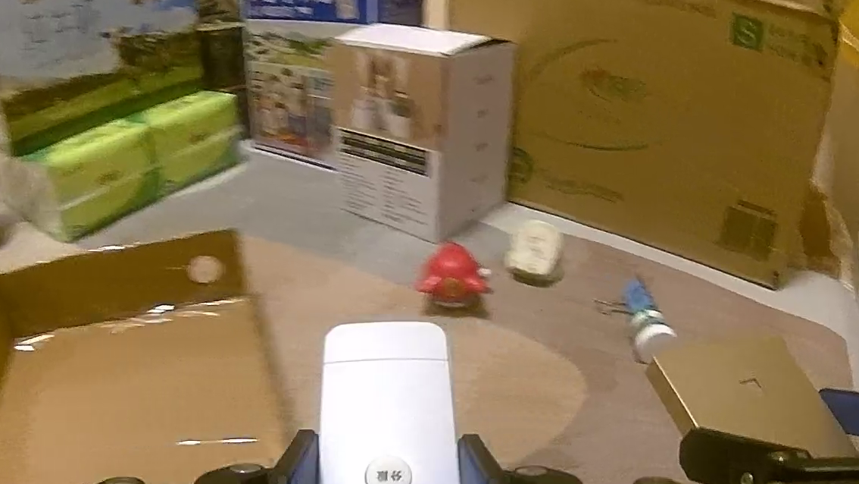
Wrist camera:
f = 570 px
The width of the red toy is 4.8 cm.
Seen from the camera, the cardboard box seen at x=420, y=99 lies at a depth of 46.2 cm.
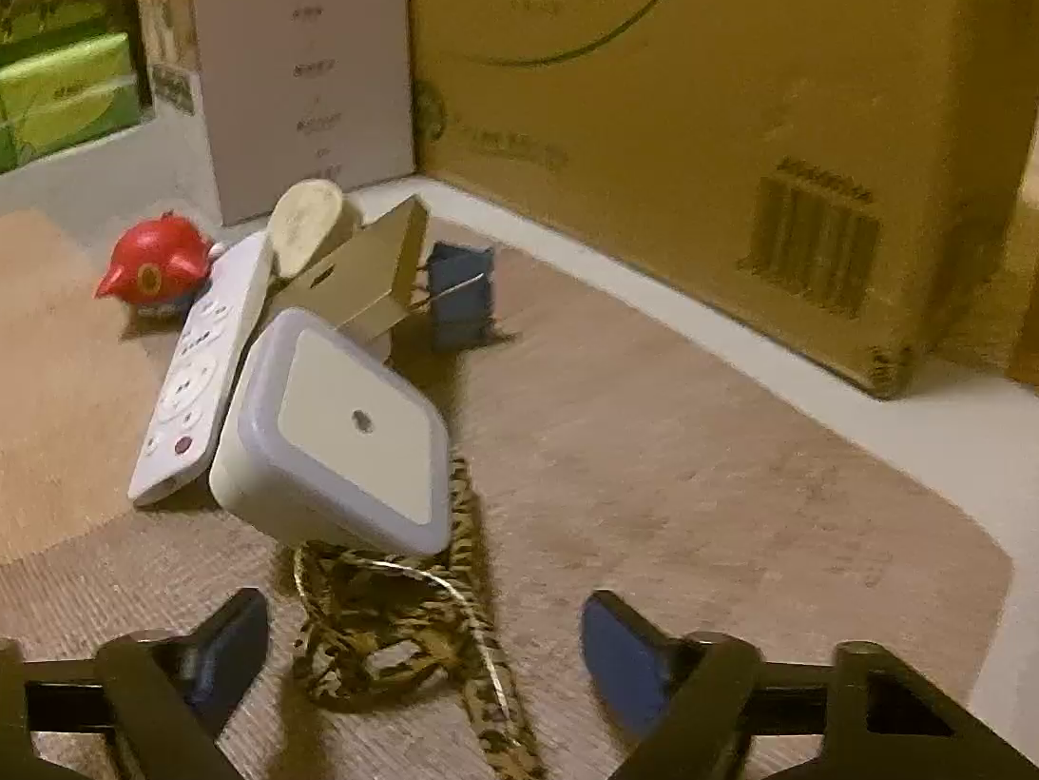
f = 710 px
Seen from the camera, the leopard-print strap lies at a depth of 16.8 cm.
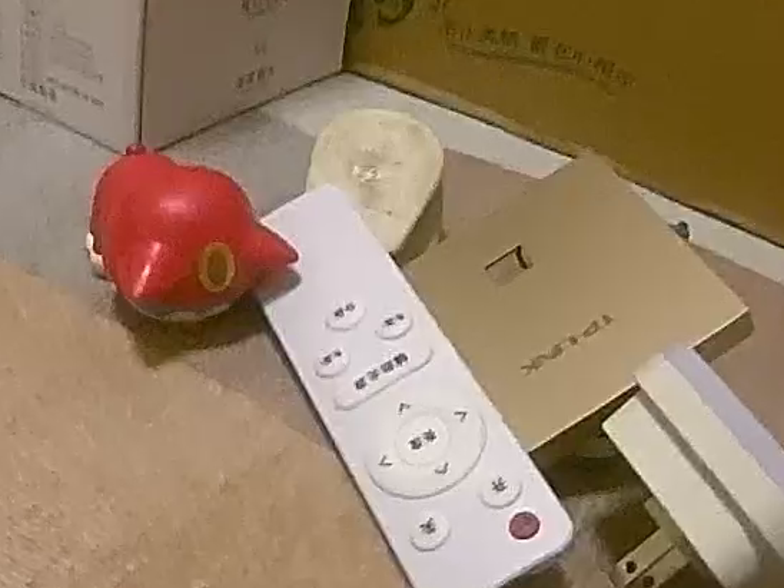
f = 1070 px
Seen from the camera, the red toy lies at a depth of 28.5 cm.
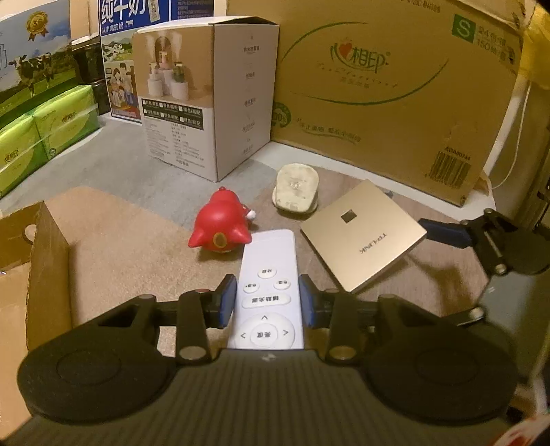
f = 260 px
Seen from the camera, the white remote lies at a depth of 12.4 cm.
